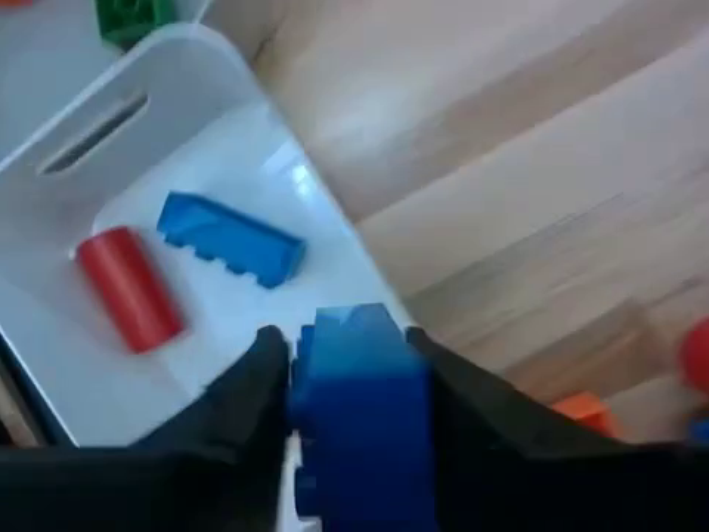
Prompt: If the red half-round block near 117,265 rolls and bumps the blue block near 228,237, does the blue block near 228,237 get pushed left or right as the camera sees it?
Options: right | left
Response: right

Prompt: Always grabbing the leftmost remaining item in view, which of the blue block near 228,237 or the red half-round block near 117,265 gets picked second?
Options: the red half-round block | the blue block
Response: the blue block

